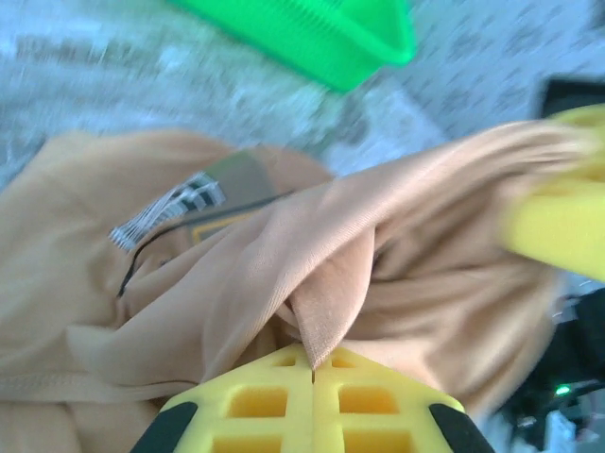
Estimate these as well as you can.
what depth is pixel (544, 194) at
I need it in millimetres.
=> 108 mm or so.
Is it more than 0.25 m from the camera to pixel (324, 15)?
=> yes
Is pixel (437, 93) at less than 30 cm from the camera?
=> no
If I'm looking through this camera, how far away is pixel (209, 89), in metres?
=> It's 0.386 m away.
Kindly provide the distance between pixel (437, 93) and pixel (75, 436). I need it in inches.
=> About 27.0 in, straight-line.
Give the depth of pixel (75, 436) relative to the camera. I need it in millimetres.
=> About 177 mm from the camera.
